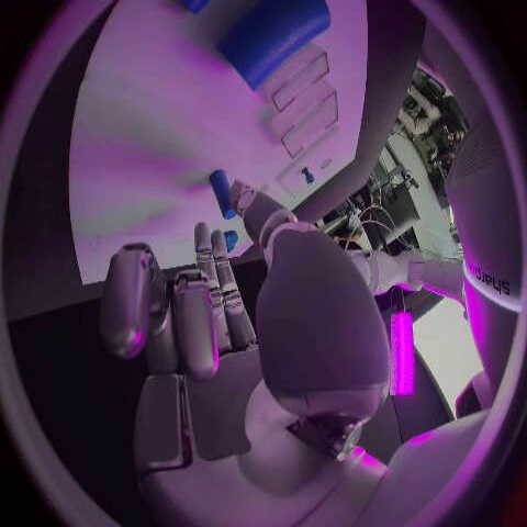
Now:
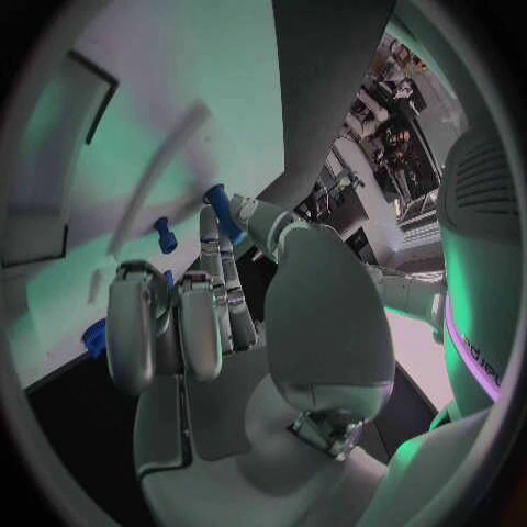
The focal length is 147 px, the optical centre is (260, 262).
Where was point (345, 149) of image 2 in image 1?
[398, 146]
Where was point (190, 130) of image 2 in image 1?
[330, 133]
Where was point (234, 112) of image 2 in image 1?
[343, 128]
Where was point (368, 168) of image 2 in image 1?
[422, 168]
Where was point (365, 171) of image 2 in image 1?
[418, 171]
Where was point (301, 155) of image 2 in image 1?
[364, 150]
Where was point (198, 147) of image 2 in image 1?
[329, 140]
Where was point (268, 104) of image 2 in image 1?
[355, 125]
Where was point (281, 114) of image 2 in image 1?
[359, 129]
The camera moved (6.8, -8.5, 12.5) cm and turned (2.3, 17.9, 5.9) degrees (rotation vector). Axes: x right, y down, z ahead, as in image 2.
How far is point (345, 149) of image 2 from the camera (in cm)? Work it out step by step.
In image 1: (398, 146)
Lens distortion: too large to triangulate
Depth by eye ≈ 229.4 cm
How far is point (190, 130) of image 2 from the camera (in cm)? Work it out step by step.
In image 1: (330, 133)
Lens distortion: too large to triangulate
Depth by eye ≈ 6.5 cm
